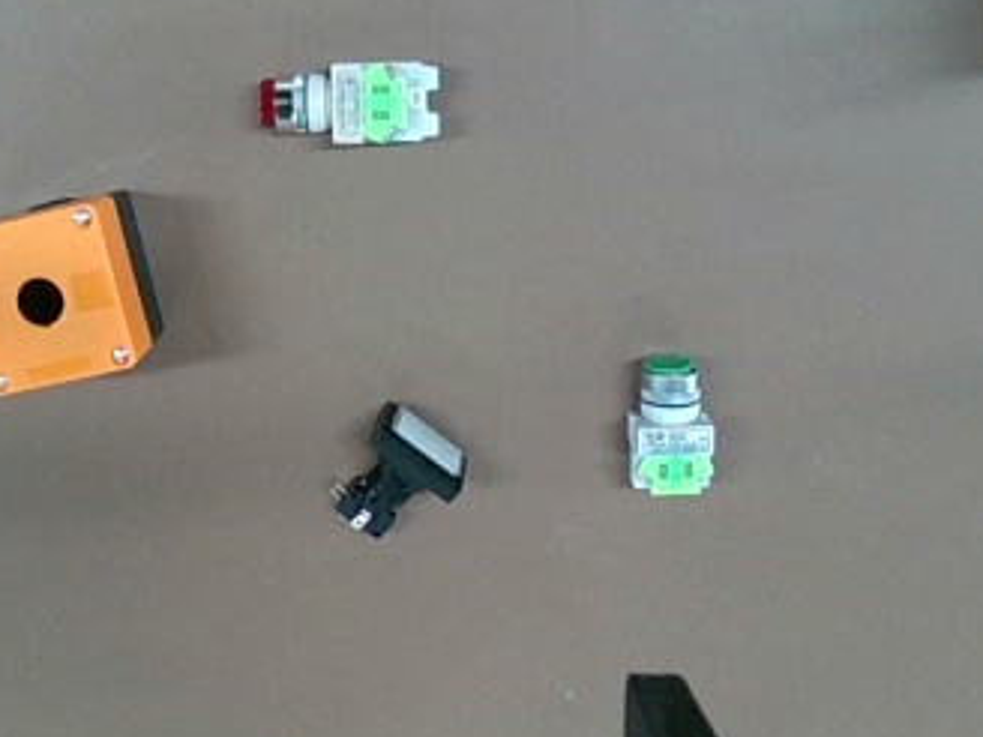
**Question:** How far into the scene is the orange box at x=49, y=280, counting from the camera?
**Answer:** 51.5 cm

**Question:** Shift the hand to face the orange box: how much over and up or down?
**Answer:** 12.9 cm to the left, then 2.3 cm up

